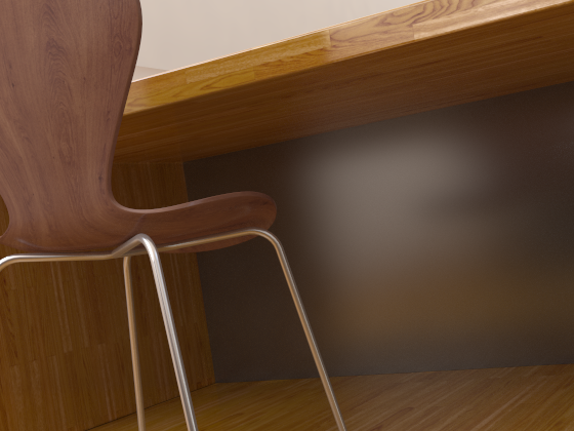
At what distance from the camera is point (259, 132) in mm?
1899

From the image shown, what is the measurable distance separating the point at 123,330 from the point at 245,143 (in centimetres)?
50

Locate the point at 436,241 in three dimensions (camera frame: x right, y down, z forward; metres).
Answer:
(0.32, 0.06, 1.95)

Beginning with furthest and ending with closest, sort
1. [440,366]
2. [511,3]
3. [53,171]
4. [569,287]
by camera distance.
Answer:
[440,366]
[569,287]
[53,171]
[511,3]

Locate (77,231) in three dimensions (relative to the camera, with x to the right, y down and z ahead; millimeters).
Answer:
(-276, 21, 1204)

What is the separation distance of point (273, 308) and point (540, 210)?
68 cm

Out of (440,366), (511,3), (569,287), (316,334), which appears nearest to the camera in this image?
(511,3)

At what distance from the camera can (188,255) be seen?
2.24 meters

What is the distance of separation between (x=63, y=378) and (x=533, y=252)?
38.9 inches

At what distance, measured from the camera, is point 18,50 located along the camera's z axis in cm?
117

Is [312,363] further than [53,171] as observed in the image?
Yes

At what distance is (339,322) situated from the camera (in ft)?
6.81

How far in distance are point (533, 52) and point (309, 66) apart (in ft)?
1.22

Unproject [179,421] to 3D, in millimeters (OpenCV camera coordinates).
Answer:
(-216, 414, 1815)

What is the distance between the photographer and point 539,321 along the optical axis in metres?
1.84

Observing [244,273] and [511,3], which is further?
[244,273]

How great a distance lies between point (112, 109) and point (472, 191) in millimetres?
980

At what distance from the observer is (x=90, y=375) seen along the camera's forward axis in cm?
190

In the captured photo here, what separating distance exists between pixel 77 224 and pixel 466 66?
65cm

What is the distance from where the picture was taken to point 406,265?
198 cm

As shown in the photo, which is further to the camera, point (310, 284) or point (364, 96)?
point (310, 284)

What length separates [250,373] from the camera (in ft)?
7.24

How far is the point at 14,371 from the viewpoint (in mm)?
1725
